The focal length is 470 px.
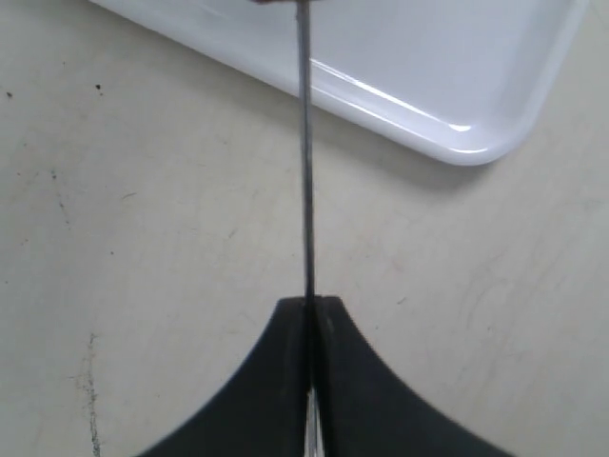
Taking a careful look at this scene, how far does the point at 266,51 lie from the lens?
197 mm

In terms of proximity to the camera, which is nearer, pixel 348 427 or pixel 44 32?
pixel 348 427

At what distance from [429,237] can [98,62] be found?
0.160 meters

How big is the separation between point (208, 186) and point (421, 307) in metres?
0.111

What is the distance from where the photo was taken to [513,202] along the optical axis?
8.55 inches

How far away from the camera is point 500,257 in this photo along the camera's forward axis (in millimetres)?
219

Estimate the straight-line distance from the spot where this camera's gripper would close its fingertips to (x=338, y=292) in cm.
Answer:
9.4

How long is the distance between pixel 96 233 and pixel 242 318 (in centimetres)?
7.2

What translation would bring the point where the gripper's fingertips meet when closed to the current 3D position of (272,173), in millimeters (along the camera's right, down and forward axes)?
(-15, -46, 84)

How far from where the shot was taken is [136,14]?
18.8 centimetres

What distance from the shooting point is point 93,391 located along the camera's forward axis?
0.205 meters

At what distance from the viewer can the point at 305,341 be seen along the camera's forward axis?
9.7cm

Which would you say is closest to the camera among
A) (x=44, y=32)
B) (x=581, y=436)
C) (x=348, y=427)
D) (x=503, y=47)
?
(x=348, y=427)

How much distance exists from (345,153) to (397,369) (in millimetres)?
103

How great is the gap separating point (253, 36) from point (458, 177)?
10.9 centimetres

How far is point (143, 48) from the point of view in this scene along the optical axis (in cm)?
19.3

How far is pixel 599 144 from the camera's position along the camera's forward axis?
0.219 metres

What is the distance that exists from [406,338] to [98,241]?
14.3 centimetres

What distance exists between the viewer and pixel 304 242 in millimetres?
208

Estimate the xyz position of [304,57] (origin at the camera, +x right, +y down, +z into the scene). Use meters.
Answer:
(0.001, -0.063, 0.199)

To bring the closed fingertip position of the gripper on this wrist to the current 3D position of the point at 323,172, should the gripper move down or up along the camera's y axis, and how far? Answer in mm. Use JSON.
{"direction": "up", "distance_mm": 47}

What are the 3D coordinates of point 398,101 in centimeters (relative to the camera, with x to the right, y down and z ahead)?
(4.2, -4.6, 20.6)

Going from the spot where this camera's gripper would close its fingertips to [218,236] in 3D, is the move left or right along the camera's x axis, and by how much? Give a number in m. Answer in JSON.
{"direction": "left", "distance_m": 0.038}

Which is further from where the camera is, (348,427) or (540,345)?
(540,345)

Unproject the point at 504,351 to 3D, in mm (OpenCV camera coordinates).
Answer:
(96, 69, 224)

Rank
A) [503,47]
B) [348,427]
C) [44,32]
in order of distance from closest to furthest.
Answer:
[348,427]
[44,32]
[503,47]

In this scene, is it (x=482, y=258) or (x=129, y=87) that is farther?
(x=482, y=258)
